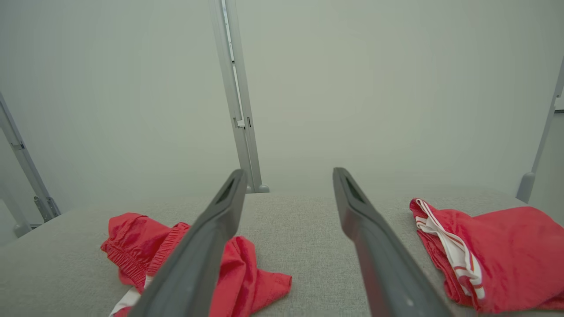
* **distance camera to the spot at (146, 191):** 89.3 cm.
* **estimated depth of the spot at (482, 116):** 66.9 cm.
* **range to the spot at (440, 267):** 25.7 cm.
* **distance from camera to the spot at (301, 190):** 81.9 cm.
* **the spot at (520, 101)–the spot at (301, 190) distance:** 75.1 cm.
* **real distance the spot at (335, 67) to the spot at (251, 12):** 30.5 cm.
* **the spot at (335, 67) depth value:** 67.0 cm.
